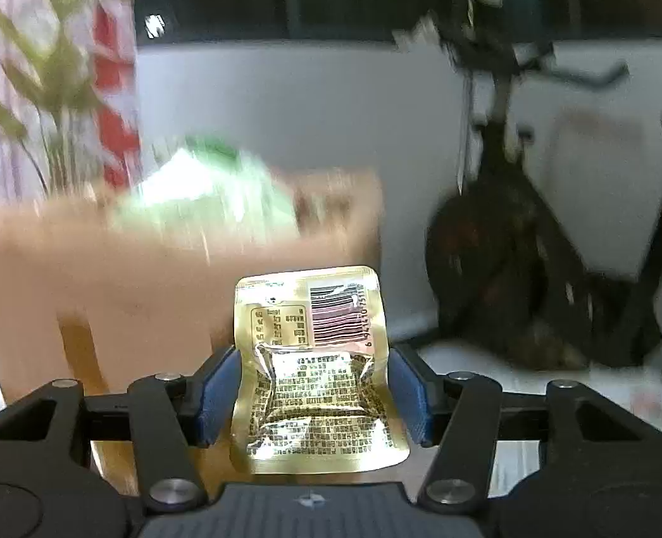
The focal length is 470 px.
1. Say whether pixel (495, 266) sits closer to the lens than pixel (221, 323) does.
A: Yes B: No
B
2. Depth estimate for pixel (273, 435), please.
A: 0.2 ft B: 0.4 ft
B
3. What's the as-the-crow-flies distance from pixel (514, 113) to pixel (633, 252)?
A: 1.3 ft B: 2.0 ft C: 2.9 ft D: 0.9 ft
B
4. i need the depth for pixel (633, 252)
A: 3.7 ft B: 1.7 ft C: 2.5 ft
A
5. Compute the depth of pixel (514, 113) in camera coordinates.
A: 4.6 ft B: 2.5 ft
A
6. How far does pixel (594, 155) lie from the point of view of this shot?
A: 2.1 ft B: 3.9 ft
B
